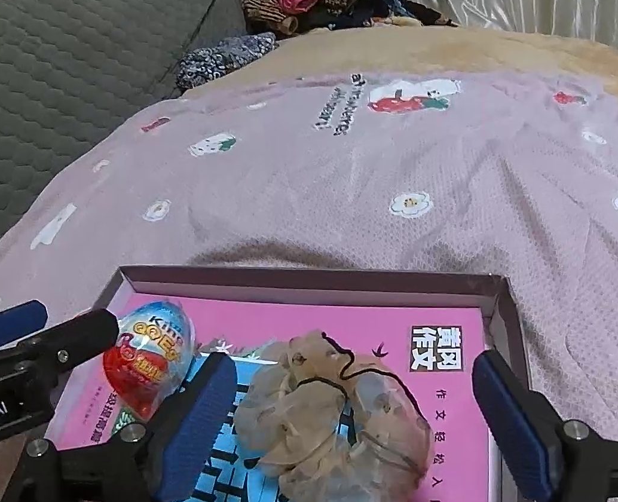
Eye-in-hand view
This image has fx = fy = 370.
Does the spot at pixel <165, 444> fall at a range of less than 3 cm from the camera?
no

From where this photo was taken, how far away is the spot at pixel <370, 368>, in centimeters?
16.7

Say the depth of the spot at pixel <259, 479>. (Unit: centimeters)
17.1

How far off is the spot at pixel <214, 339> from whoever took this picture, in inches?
9.8

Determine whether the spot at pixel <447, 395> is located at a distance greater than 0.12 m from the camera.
yes

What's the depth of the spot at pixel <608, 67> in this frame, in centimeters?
61.2

